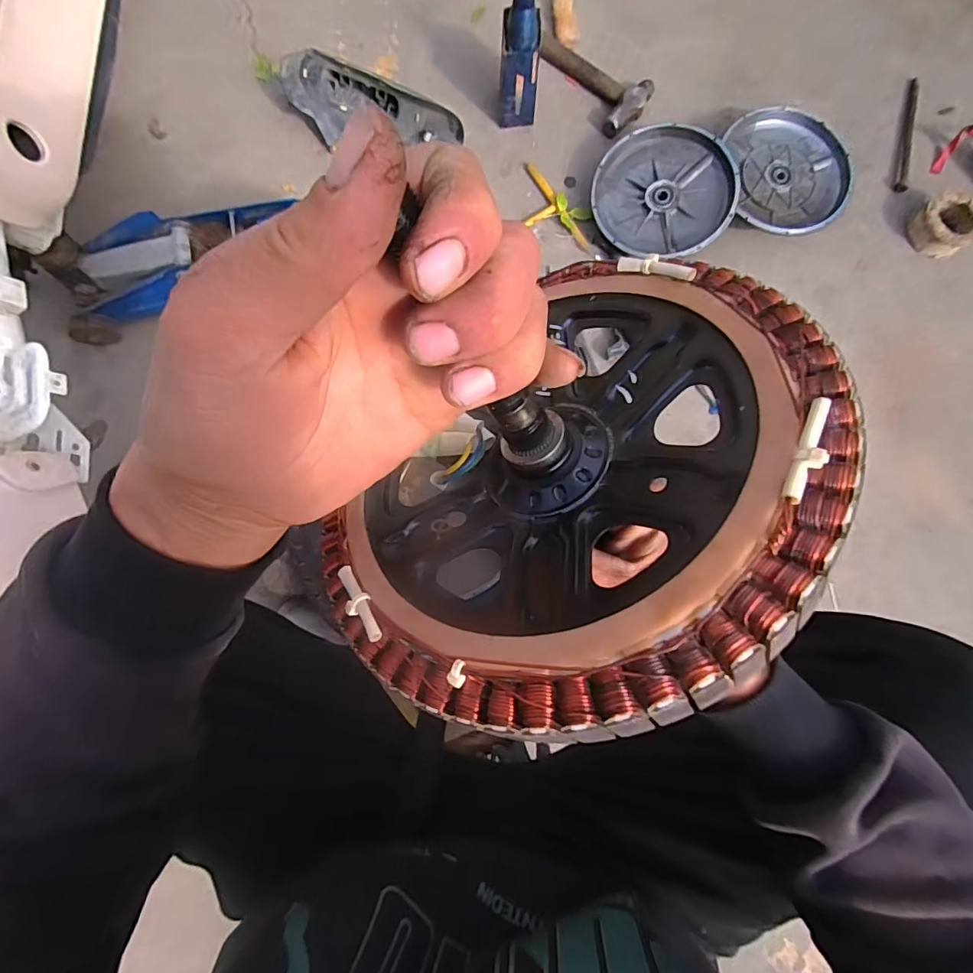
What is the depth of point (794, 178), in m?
0.76
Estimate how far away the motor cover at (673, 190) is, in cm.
77.5
